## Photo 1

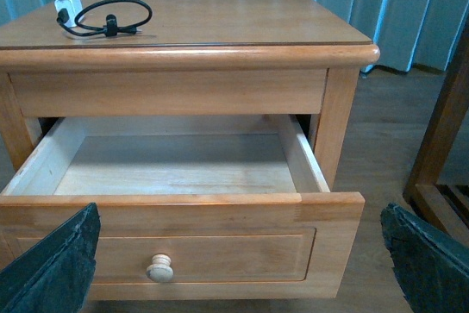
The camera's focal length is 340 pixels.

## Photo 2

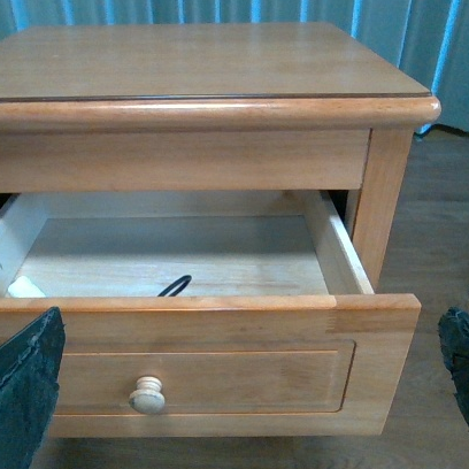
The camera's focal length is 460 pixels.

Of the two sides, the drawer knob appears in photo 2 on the left.
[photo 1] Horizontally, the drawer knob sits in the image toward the left.
